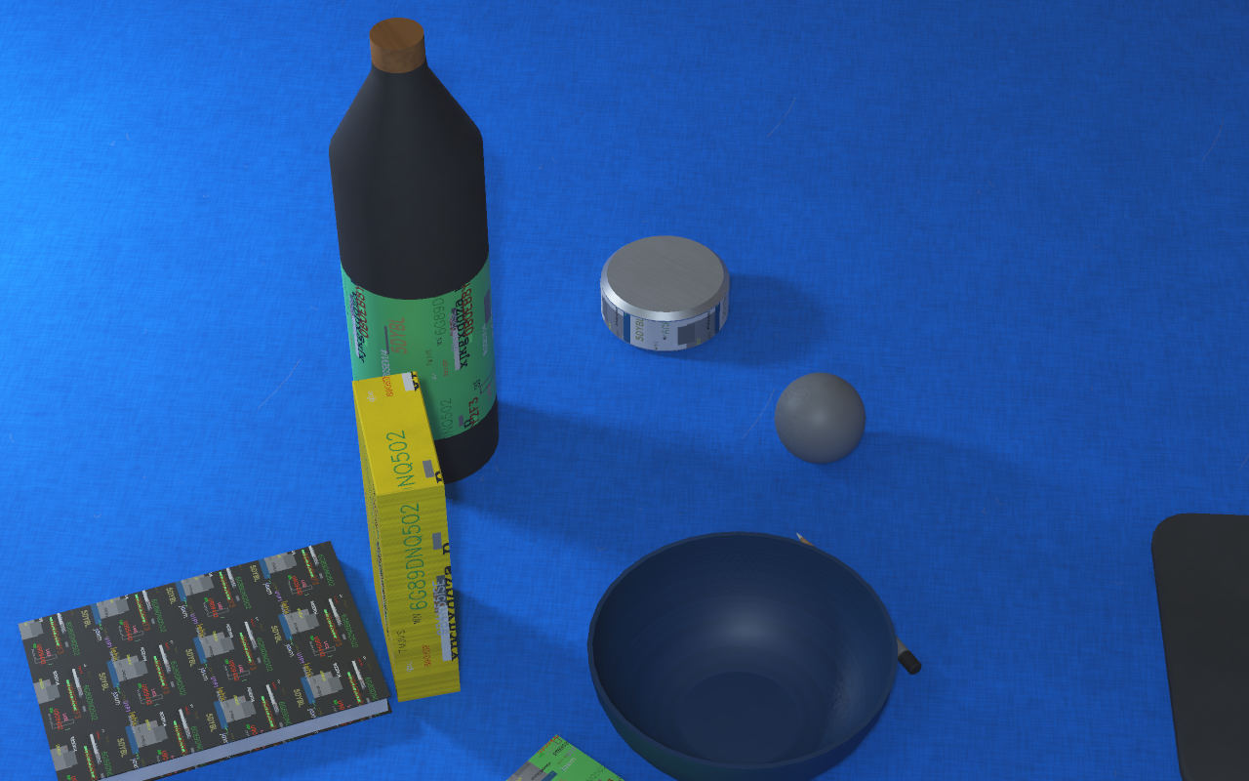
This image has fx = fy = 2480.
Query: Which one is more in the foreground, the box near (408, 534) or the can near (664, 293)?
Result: box
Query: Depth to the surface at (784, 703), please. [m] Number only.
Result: 1.41
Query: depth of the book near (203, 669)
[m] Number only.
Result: 1.42
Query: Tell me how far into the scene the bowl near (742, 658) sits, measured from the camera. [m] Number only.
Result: 1.43
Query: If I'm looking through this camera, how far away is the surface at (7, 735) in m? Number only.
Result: 1.40
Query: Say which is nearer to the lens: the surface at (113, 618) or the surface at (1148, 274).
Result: surface at (113, 618)
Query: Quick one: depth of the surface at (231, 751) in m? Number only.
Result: 1.39
